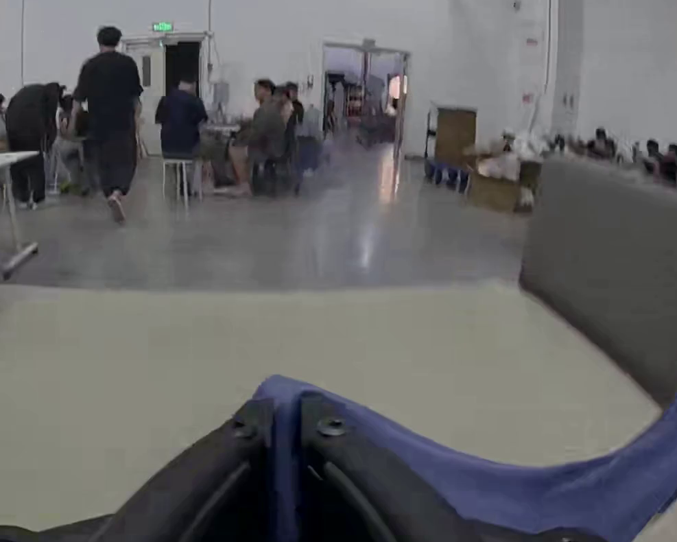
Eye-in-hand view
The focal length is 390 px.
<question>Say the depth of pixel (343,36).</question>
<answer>19.8 feet.</answer>
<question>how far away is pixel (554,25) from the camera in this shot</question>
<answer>18.7 feet.</answer>
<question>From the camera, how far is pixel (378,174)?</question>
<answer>19.2 feet.</answer>
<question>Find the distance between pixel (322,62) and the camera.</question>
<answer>20.1 feet.</answer>
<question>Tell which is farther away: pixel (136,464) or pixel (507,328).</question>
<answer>Pixel (507,328).</answer>
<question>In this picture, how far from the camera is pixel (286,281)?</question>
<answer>8.1 feet.</answer>
